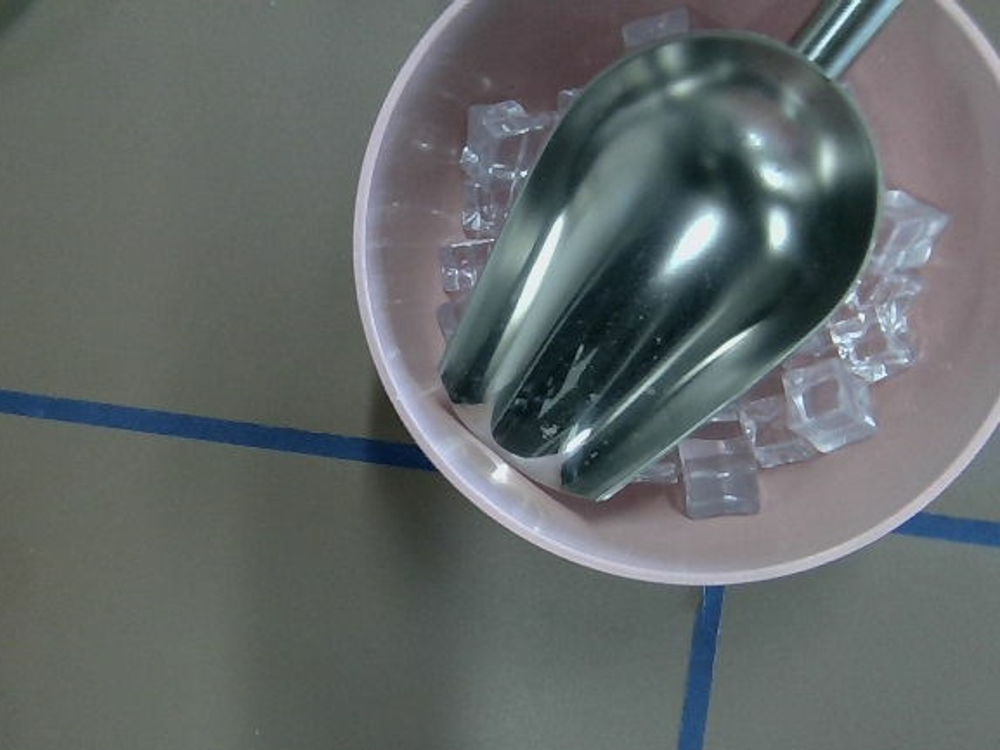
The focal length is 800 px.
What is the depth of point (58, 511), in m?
0.34
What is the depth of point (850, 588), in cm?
32.2
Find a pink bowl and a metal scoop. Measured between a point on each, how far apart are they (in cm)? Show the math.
Pink bowl: pixel (924, 82), depth: about 25.6 cm
Metal scoop: pixel (694, 220), depth: about 24.4 cm
Offset across the image: about 9.1 cm
Depth offset = 25.6 - 24.4 = 1.2 cm
Distance = sqrt(offset across the image^2 + depth offset^2) = sqrt(9.1^2 + 1.2^2) = 9.2 cm
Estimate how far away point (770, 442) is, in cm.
28.3
